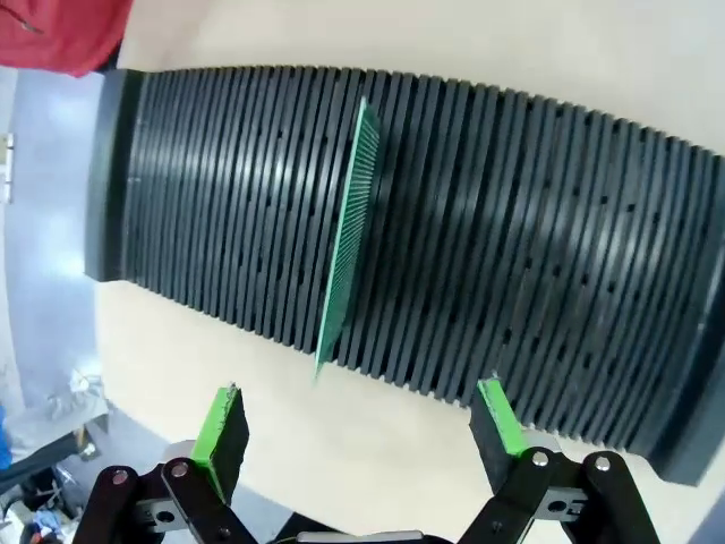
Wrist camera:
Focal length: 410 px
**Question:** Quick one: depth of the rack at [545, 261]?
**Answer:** 0.198 m.

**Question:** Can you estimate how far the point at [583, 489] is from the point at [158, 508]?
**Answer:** 0.108 m.

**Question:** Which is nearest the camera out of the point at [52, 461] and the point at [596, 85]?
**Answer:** The point at [596, 85].

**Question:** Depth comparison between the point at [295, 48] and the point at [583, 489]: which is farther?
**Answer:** The point at [295, 48].

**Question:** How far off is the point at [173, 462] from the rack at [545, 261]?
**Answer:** 0.188 m.

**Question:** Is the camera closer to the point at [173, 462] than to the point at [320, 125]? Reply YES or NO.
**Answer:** YES.

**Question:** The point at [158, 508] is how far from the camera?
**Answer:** 0.084 m.

